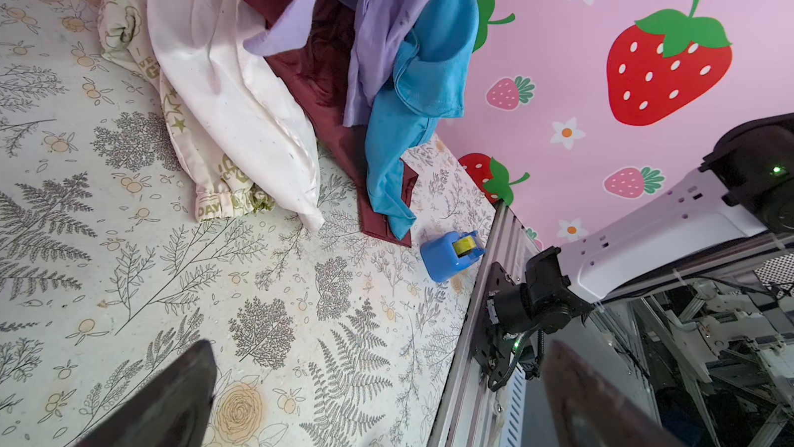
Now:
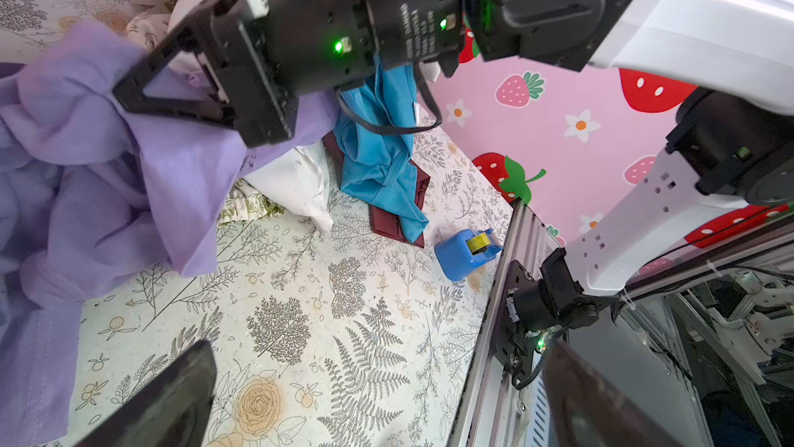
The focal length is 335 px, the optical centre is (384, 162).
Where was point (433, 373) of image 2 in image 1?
[415, 376]
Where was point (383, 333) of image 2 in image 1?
[368, 335]
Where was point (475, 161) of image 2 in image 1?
[461, 160]
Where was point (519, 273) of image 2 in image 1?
[499, 275]
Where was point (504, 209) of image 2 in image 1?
[487, 210]
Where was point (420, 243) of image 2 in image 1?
[407, 242]
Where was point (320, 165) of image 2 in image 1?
[313, 159]
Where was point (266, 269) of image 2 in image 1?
[250, 268]
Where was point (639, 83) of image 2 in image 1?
[626, 96]
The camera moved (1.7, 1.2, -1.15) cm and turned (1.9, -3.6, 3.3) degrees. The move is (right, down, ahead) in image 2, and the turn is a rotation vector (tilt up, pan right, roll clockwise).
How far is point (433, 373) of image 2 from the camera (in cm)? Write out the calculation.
In image 1: (415, 376)
Lens distortion: small, but non-square pixels can throw off triangulation
Depth: about 39.0 cm
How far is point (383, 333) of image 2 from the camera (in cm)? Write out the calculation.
In image 1: (368, 335)
Lens distortion: small, but non-square pixels can throw off triangulation
Depth: about 38.0 cm
